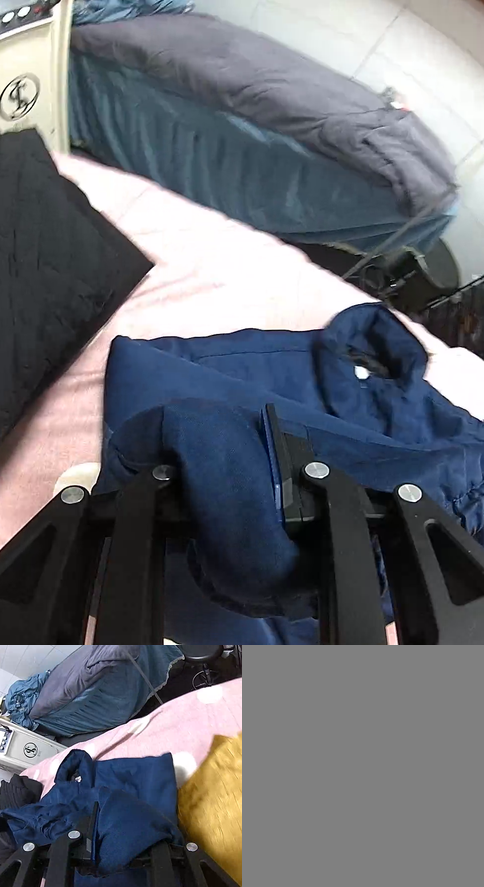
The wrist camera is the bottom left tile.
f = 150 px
How much farther away does the white machine near x=25, y=749 sit than the bedspread near x=194, y=724? Report lengths in inches. 36.2 in
How far apart are the grey duvet near x=71, y=679 and the point at x=112, y=686 in real space, point to point? Report lengths in inches. 11.3 in
Which one is closer to the lens, the grey duvet near x=71, y=679 or the point at x=47, y=698, in this image? the grey duvet near x=71, y=679
Do you think the point at x=120, y=670 or the point at x=22, y=753 is closer to the camera? the point at x=120, y=670
Identify whichever of the point at x=112, y=686 and the point at x=219, y=716 lies farther from the camera. the point at x=112, y=686
How far off is the point at x=110, y=716 from whoever took this picture? Report lengths in inches. 43.2 in
